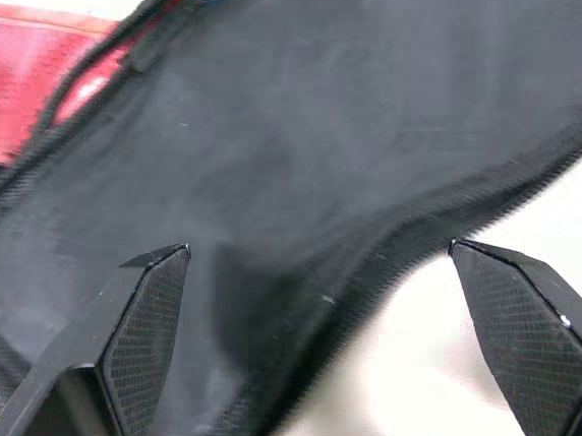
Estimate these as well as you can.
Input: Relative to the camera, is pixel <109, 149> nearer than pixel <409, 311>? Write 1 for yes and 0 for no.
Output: 0
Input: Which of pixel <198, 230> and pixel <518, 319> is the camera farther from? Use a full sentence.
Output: When pixel <198, 230> and pixel <518, 319> are compared by camera distance, the farther is pixel <198, 230>.
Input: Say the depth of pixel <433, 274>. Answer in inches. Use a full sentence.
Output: The camera sees pixel <433, 274> at a depth of 5 in.
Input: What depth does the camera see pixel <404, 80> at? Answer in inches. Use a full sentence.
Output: Along the camera's viewing axis, pixel <404, 80> is 5 in out.
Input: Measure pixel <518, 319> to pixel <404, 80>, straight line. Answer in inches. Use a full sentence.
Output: distance from pixel <518, 319> to pixel <404, 80> is roughly 3 in
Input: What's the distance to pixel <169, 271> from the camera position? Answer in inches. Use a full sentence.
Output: Along the camera's viewing axis, pixel <169, 271> is 3 in out.
